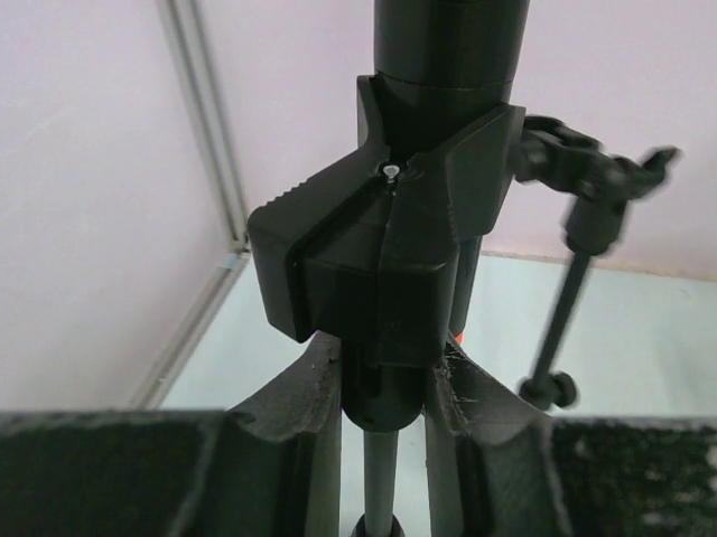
1. In this picture, how far from the camera is the spot at pixel 583,340? (in centimetres) Just the number.
49.1
2. The spot at pixel 519,197 farther than the spot at pixel 123,236 by? (in centimetres) Just the number.
8.6
3. Which of these two is further from the camera: the spot at pixel 235,274, the spot at pixel 464,114?
spot at pixel 235,274
4. distance camera the spot at pixel 392,46
(in centimetres) Just the number.
11.1
5. how far is the spot at pixel 464,114 from the spot at pixel 123,236 in real life
(in centimetres) Just the number.
44.0
6. distance from camera to the spot at pixel 389,40? (in centimetres) Just the number.
11.1
7. Please compute the straight-line distance between the spot at pixel 392,46 and the spot at pixel 519,197. (in centimetres) Just the number.
48.8
